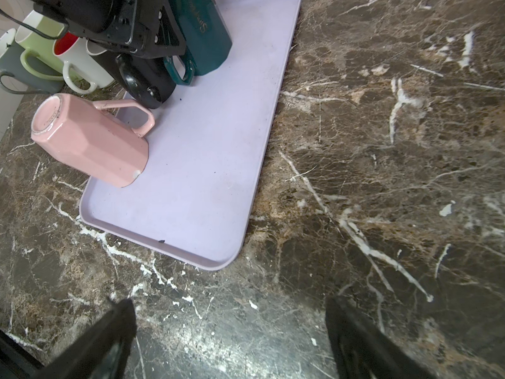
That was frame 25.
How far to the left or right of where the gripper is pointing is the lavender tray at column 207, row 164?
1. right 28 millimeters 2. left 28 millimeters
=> 2.
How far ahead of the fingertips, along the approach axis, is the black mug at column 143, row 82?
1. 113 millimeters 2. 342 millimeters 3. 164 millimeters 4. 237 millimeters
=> 4.
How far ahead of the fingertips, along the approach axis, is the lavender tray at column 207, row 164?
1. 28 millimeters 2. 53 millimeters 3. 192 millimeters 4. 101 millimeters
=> 3.
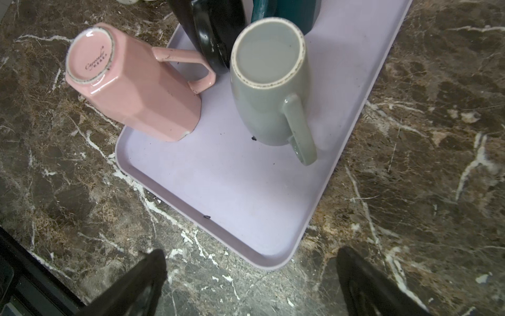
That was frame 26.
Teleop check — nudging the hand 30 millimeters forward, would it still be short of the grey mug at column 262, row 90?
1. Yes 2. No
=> 1.
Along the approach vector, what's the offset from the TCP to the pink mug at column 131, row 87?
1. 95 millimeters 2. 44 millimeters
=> 1.
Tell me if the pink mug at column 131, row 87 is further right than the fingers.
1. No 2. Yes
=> 1.
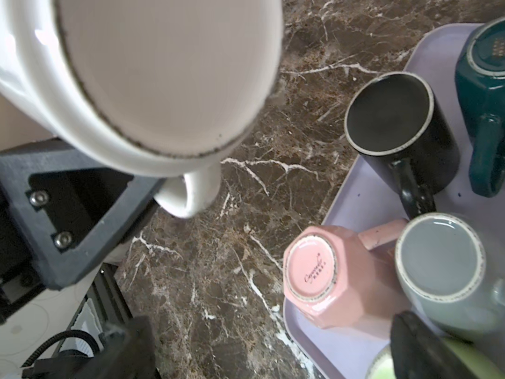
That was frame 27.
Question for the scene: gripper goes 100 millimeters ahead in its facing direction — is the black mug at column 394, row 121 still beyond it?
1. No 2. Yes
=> 2.
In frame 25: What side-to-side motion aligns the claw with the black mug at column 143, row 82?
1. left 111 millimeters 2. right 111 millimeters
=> 1.
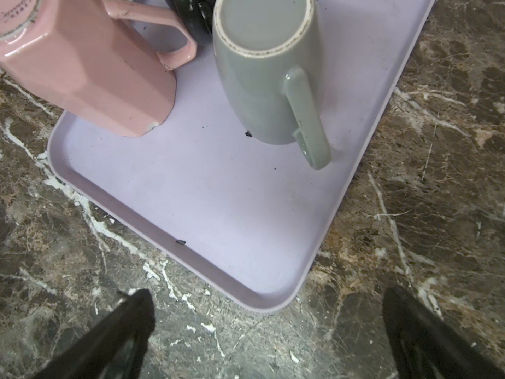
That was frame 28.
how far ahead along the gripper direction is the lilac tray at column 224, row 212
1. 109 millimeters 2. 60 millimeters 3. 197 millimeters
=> 1.
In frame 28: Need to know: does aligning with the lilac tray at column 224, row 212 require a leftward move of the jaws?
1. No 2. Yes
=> 2.
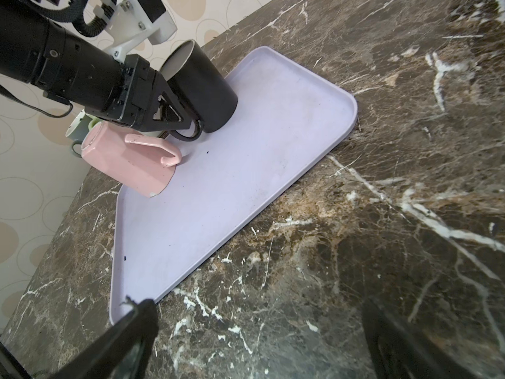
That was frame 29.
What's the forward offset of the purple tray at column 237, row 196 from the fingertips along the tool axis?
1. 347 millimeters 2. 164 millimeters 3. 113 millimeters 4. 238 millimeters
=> 2.
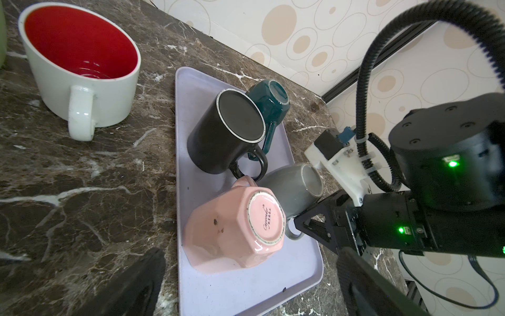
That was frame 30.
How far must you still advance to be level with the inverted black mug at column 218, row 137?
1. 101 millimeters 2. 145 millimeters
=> 2.
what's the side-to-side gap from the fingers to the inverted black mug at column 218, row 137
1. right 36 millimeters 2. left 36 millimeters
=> 2.
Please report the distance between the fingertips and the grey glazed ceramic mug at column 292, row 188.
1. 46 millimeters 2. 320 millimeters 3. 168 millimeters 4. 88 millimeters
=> 3.
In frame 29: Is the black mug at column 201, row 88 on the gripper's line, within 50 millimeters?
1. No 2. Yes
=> 1.
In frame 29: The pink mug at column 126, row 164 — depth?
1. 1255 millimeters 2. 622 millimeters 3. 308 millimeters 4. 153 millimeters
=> 3.
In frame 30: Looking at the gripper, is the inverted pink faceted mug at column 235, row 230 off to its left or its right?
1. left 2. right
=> 1.
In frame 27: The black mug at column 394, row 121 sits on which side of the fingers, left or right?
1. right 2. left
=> 1.
